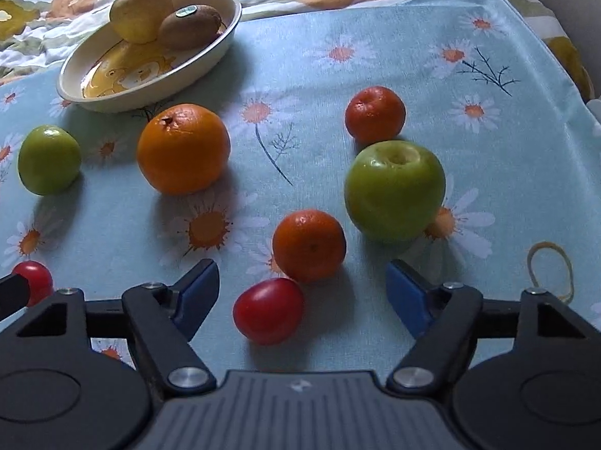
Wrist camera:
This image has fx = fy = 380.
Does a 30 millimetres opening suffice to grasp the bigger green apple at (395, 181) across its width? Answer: no
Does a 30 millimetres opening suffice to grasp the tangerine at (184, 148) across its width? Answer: no
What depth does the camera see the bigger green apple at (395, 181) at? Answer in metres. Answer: 0.173 metres
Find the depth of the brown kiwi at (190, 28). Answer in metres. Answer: 0.332 metres
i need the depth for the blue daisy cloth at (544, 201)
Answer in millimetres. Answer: 199 millimetres
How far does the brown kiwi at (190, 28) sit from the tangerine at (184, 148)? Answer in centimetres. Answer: 17.3 centimetres
